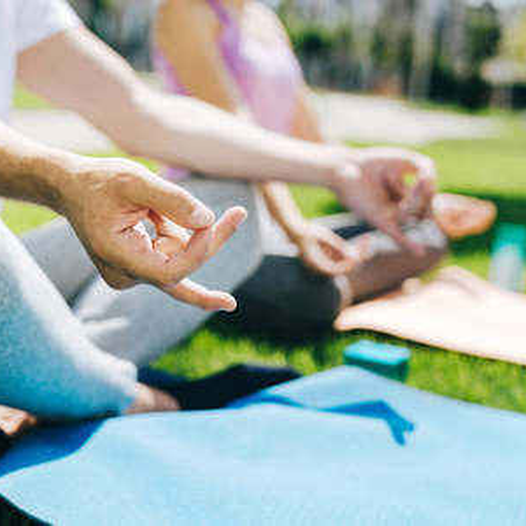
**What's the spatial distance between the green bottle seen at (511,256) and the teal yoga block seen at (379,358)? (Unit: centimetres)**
Close to 119.5 cm.

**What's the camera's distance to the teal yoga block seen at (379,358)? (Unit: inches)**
About 91.7 in.

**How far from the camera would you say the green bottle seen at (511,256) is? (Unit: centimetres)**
Around 338.9 cm.

